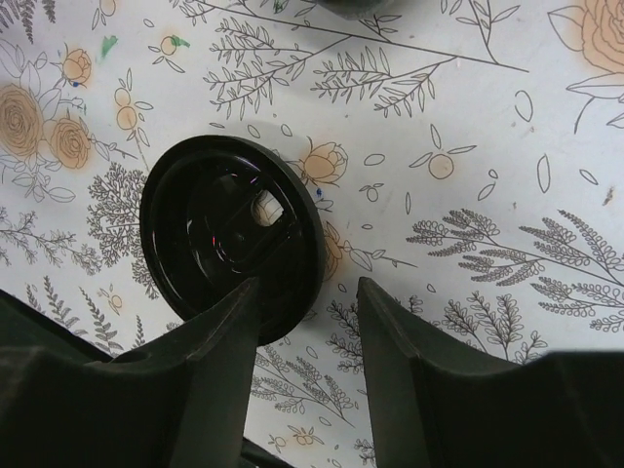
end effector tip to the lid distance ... 0.058 meters
